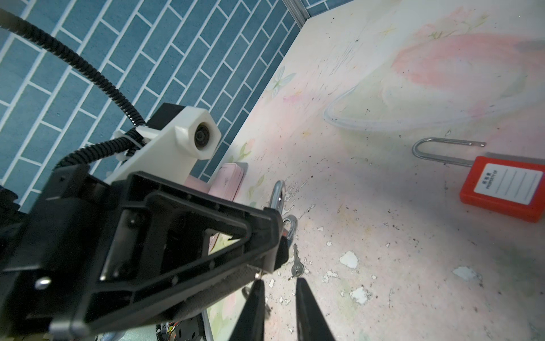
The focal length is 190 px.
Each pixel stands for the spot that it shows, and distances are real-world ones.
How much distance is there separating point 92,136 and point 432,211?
2.288 feet

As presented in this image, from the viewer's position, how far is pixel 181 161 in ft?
0.51

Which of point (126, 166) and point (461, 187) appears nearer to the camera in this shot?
point (126, 166)

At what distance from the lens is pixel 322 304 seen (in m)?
0.23

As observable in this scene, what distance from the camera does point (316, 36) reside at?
51.2 cm

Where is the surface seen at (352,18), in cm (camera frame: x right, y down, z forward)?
(17.2, -34.1, 43.5)

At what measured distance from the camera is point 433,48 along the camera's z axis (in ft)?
0.89

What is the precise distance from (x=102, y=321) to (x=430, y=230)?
24.9cm

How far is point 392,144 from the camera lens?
0.831 ft

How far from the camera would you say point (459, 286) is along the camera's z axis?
16.3 centimetres

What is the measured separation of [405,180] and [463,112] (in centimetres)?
9.2

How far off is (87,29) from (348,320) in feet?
2.28

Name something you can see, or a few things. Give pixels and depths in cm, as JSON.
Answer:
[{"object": "small key", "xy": [296, 263], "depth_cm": 27.5}]

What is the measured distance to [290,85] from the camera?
50.0 centimetres

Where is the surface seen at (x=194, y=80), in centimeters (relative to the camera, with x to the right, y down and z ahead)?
(-24.0, -26.5, 55.4)

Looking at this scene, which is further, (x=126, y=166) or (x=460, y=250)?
(x=460, y=250)

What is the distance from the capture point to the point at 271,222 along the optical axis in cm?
9.4

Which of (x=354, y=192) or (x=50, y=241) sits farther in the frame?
(x=354, y=192)
